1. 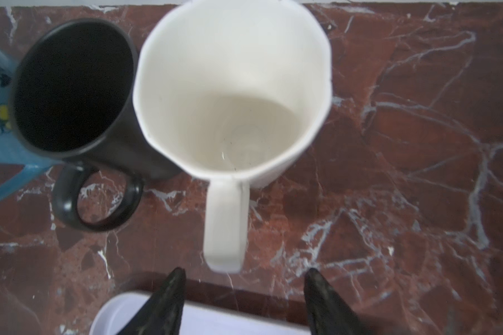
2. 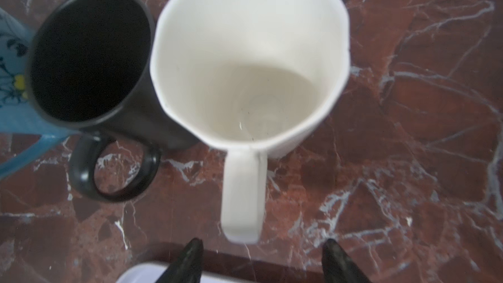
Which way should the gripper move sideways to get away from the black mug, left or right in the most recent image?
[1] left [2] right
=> [2] right
